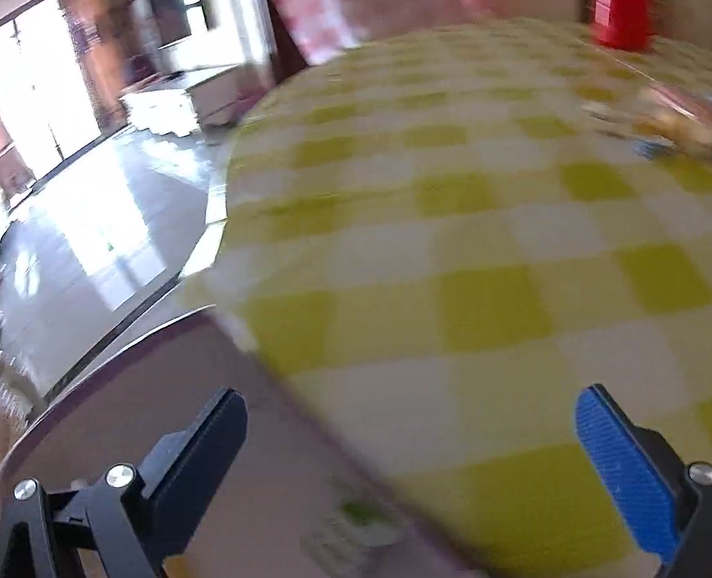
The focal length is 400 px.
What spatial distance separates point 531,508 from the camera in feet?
0.422

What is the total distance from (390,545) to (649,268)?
0.695ft

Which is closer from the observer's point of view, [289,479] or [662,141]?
[289,479]

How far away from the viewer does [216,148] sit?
2758 millimetres

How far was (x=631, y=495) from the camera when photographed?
66 millimetres

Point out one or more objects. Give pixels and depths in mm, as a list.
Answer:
- tabletop (479,253): 235 mm

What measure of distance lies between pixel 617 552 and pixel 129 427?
10.90 inches

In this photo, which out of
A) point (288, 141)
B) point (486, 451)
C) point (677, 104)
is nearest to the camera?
point (486, 451)

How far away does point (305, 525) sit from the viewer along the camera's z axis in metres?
0.154

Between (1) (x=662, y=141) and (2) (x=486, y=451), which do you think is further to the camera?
(1) (x=662, y=141)

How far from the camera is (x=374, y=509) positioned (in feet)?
0.505

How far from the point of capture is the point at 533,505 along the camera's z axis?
0.130m

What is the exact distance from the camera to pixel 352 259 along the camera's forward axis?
253 millimetres

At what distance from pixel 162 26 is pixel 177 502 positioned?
14.907ft

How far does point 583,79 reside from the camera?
0.460 metres

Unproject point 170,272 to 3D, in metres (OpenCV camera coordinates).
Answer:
(-0.875, -0.071, 1.739)

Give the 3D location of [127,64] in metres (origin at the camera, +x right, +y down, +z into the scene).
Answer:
(-2.960, -2.691, 3.797)

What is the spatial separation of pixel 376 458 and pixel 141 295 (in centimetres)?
180.4
